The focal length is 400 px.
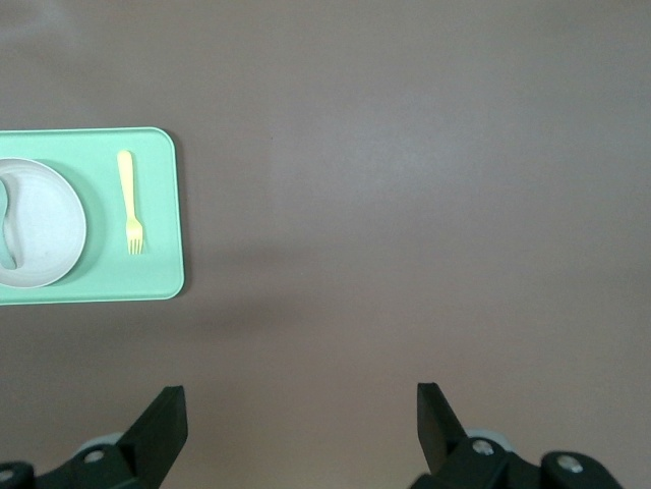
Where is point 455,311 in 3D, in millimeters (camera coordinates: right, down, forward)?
(208, 106, 644)

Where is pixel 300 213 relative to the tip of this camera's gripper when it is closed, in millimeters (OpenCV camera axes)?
(-32, -111, 455)

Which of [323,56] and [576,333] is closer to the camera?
[323,56]

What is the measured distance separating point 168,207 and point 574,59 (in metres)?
0.663

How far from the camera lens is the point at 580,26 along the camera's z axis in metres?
0.589

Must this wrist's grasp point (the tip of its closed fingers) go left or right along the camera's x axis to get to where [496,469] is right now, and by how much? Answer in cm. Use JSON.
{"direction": "right", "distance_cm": 5.2}

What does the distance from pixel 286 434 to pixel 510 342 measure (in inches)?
16.03

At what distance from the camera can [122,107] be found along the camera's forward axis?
593 millimetres

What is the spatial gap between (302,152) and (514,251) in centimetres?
37.3

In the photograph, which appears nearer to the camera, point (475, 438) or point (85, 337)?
point (475, 438)

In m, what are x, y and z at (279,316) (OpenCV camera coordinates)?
(-0.079, 0.114, 0.640)

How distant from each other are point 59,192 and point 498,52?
0.705m

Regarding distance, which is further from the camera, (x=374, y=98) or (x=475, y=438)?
(x=374, y=98)

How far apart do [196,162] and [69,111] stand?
0.673 ft

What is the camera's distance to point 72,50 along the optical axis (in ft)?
1.906

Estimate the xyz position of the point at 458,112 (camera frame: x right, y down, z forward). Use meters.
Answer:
(0.200, -0.205, 0.603)

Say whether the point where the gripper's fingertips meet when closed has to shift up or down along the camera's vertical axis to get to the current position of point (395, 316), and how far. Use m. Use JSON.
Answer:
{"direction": "down", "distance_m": 0.055}

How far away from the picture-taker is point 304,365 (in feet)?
2.137

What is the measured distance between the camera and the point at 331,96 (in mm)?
596

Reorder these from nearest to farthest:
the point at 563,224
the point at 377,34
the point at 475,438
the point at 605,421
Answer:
the point at 475,438, the point at 377,34, the point at 563,224, the point at 605,421

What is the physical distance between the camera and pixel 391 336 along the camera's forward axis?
2.124 feet

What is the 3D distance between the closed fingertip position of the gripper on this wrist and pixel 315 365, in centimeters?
50.7

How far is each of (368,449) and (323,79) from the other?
0.611 meters

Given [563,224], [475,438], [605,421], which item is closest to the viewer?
[475,438]

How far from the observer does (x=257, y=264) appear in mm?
628

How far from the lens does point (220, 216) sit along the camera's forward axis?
0.617 meters

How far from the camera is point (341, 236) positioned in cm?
62.5
